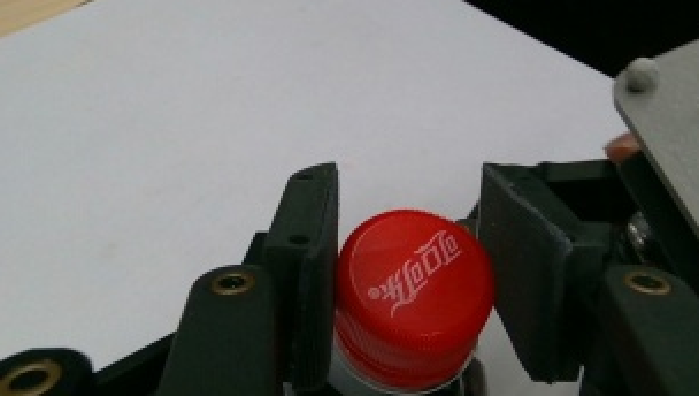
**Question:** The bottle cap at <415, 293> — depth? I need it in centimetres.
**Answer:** 8.9 cm

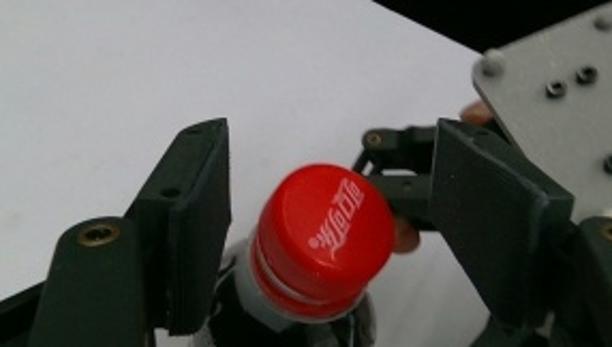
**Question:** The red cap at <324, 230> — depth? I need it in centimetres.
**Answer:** 11.8 cm

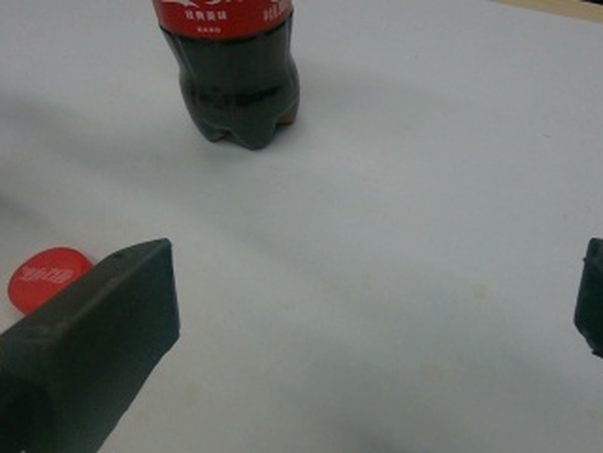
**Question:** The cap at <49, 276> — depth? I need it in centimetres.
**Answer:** 17.1 cm

